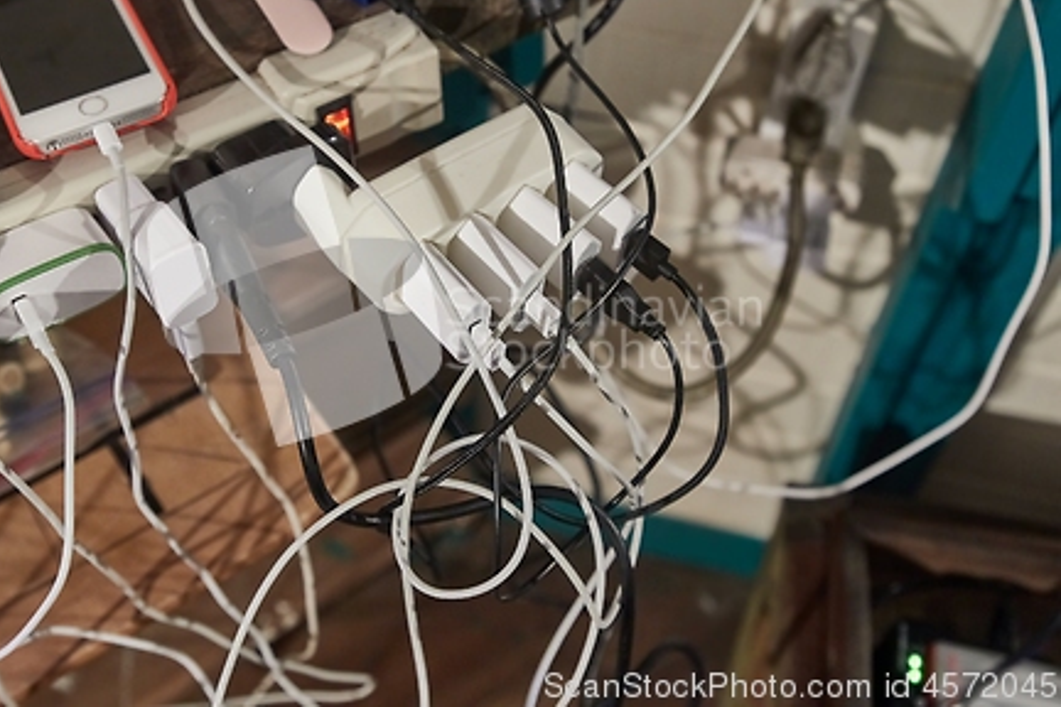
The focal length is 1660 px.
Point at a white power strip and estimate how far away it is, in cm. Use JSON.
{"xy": [470, 175], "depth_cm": 65.3}
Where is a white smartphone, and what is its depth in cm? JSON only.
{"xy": [57, 38], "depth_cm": 66.1}
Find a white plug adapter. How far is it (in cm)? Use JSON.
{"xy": [42, 271], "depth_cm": 63.2}
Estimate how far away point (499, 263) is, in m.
0.636
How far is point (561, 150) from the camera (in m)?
0.647
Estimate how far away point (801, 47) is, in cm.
87.6
